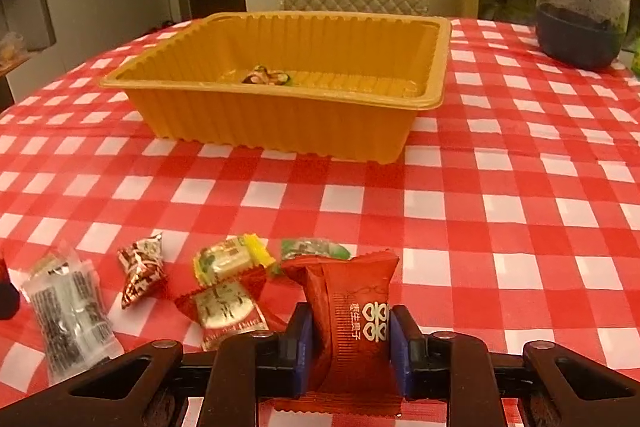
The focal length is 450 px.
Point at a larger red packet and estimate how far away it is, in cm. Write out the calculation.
Position in the image: (347, 295)
Endpoints: (337, 259), (337, 410)
Apparent size = 410 - 259 = 151 px
Actual size ~ 4.8 cm
Distance from the camera = focal length * actual size / apparent size = 450 * 4.8 / 151 = 14.3 cm
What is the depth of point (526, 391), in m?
0.083
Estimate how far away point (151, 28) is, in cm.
271.5
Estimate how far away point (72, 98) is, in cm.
46.1
